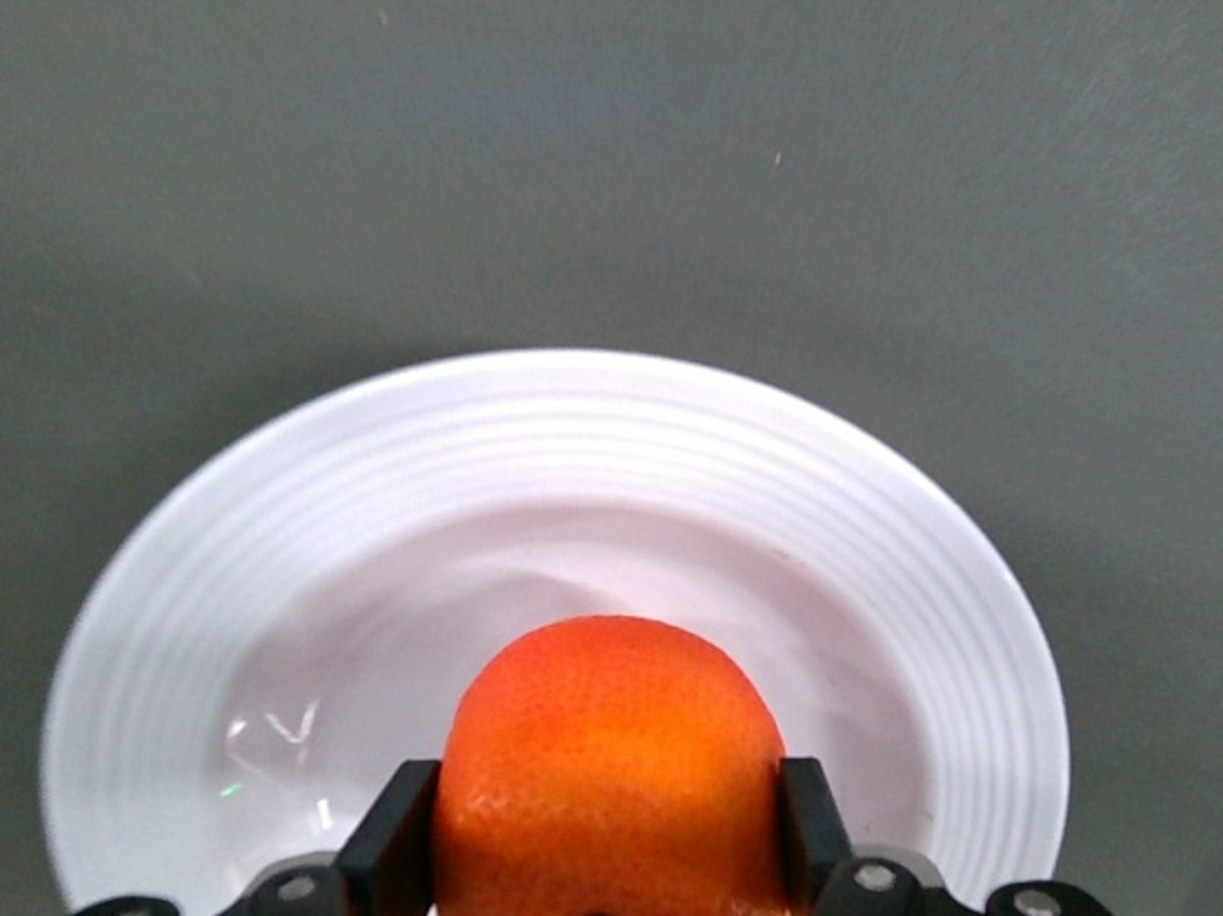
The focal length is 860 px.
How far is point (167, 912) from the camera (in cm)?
10.7
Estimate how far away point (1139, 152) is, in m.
0.180
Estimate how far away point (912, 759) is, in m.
0.194
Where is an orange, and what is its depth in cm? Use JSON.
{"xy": [608, 888], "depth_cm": 13.1}
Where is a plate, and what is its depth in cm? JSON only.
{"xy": [283, 639], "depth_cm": 17.8}
